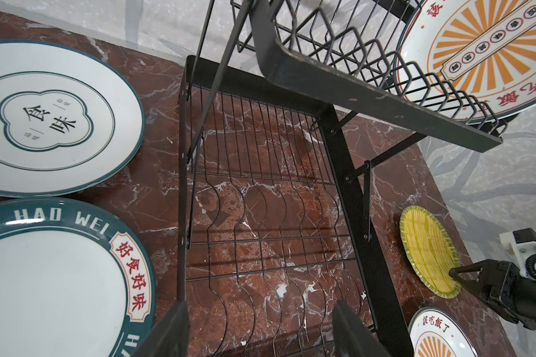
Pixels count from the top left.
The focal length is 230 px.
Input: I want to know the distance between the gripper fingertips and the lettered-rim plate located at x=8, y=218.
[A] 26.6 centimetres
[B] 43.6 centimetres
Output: [A]
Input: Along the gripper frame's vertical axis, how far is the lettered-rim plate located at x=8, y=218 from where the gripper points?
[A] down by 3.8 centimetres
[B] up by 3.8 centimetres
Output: [A]
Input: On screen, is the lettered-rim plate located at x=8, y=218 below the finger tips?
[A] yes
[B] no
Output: [B]
